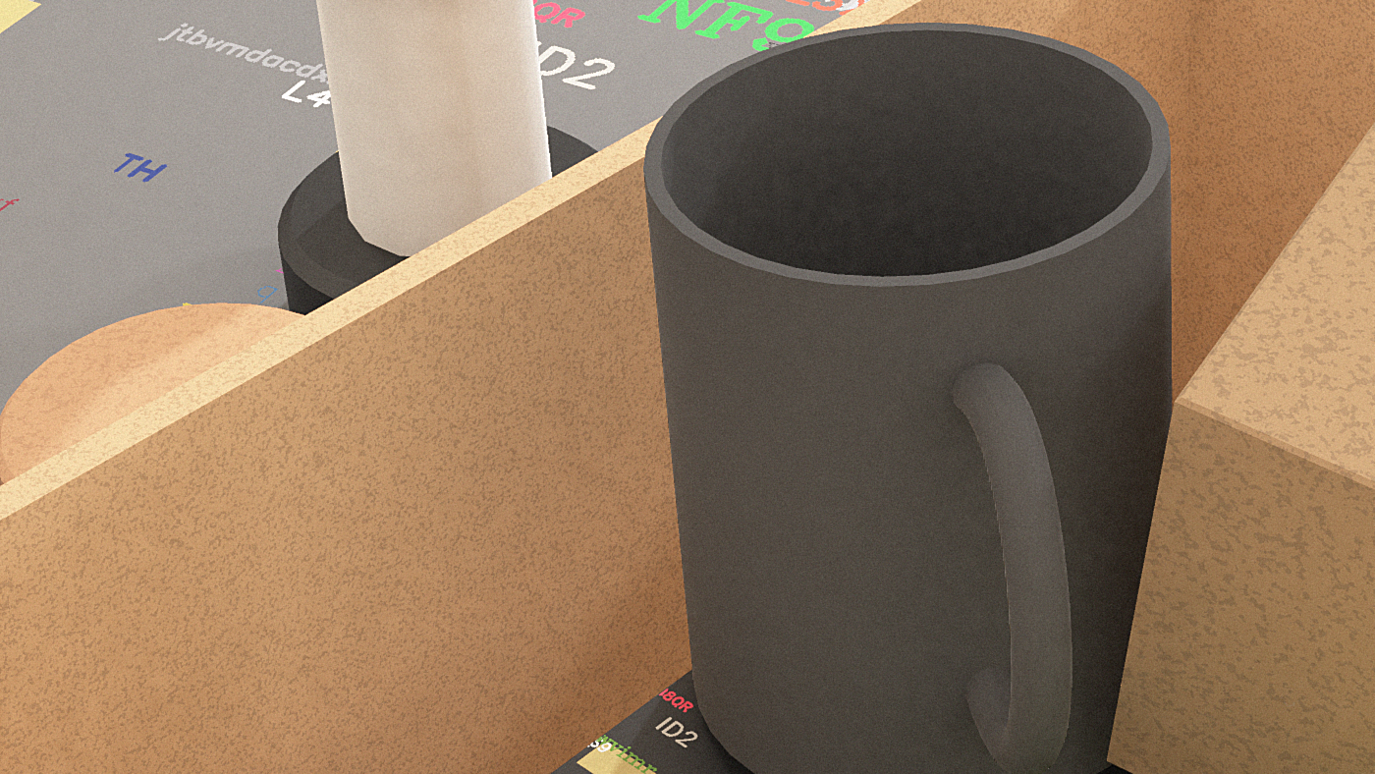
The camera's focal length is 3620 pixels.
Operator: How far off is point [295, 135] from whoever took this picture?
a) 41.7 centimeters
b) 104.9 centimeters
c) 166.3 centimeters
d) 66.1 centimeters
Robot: b
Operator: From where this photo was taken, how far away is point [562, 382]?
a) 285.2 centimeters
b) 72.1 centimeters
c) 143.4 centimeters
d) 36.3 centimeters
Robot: b
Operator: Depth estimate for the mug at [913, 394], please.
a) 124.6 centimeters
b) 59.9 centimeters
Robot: b
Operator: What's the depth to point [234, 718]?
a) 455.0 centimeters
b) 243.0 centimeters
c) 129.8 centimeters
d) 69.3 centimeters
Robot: d
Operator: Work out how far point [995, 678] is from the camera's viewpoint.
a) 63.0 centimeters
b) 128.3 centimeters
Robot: a
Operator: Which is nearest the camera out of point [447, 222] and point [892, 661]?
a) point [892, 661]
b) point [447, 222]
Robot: a
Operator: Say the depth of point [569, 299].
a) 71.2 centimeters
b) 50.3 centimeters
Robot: a
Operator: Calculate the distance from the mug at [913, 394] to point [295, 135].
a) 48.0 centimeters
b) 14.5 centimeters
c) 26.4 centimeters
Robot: a
